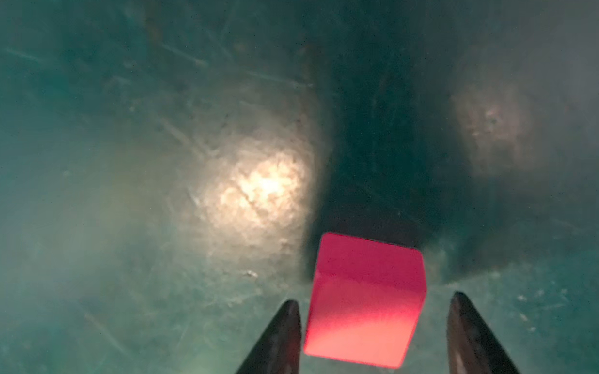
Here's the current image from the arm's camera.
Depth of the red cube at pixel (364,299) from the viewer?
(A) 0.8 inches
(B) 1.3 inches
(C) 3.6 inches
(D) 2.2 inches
C
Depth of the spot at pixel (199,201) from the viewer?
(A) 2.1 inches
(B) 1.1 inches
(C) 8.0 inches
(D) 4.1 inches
D
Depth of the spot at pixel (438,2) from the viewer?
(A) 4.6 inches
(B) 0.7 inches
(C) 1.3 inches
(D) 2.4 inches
D
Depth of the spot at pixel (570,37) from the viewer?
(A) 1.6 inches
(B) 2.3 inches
B
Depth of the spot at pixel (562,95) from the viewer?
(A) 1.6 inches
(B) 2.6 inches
B
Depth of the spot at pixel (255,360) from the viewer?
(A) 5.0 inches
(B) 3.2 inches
B
